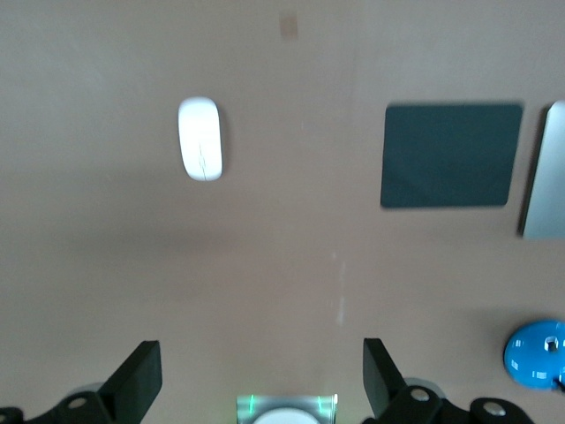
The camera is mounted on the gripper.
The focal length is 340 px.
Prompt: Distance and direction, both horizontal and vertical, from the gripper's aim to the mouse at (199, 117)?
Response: 4.6 in left; 6.9 in up

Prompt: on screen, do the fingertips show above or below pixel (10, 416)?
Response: above

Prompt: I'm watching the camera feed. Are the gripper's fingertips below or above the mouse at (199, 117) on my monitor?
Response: below

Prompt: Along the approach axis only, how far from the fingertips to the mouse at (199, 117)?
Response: 13.8 in

